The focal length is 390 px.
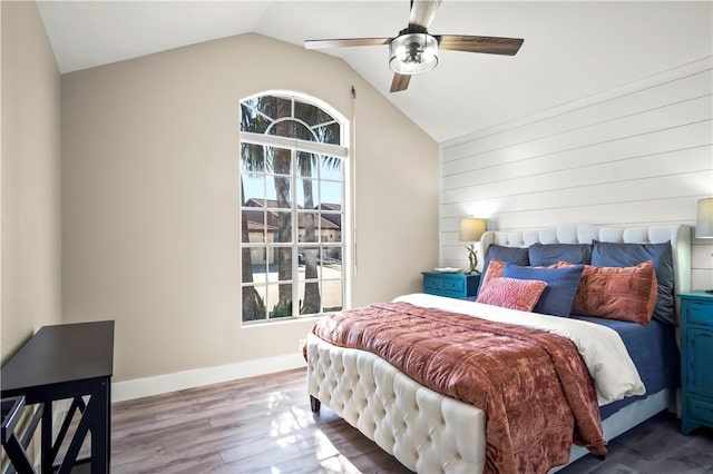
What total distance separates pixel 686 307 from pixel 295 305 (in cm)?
328

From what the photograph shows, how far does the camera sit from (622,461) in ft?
7.47

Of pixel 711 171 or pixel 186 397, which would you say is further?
pixel 186 397

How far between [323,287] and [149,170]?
82.4 inches

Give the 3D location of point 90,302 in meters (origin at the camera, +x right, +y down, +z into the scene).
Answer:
(-2.13, 0.52, 3.14)

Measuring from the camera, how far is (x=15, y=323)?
5.88ft

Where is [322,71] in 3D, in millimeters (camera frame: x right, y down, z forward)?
(-374, -1822, 4312)

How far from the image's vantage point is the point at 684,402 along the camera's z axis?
261 cm

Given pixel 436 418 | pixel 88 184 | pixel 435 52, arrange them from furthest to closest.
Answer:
1. pixel 88 184
2. pixel 435 52
3. pixel 436 418

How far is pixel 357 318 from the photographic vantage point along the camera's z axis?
2.73 metres

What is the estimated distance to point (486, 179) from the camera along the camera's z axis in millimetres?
4438

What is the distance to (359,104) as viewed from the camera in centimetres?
454

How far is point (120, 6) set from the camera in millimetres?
2447

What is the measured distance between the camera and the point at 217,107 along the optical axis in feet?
12.1

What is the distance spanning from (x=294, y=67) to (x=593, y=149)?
301cm

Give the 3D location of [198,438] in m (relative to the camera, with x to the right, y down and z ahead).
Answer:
(-1.05, 1.34, 2.60)

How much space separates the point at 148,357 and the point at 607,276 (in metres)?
3.72

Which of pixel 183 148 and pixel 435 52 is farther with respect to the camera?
pixel 183 148

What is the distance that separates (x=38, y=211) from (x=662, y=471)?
386cm

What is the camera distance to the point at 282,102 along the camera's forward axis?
420cm

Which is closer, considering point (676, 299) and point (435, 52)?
point (435, 52)

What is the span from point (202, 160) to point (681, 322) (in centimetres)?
396

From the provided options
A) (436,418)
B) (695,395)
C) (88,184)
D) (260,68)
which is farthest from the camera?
(260,68)
